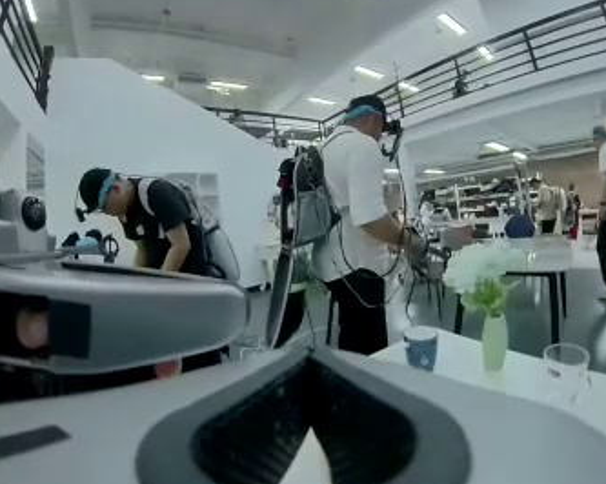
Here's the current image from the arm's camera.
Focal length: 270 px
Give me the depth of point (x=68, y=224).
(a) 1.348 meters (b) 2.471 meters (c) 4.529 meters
(b) 2.471 meters
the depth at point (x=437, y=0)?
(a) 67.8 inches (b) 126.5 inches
(b) 126.5 inches
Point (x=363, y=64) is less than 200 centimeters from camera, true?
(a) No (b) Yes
(a) No
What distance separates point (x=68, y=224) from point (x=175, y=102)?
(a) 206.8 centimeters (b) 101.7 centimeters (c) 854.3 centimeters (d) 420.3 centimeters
(a) 206.8 centimeters
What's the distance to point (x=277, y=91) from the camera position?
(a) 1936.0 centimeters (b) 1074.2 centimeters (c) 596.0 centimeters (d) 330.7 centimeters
(c) 596.0 centimeters
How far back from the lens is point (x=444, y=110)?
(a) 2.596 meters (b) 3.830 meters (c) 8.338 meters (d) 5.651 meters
(b) 3.830 meters
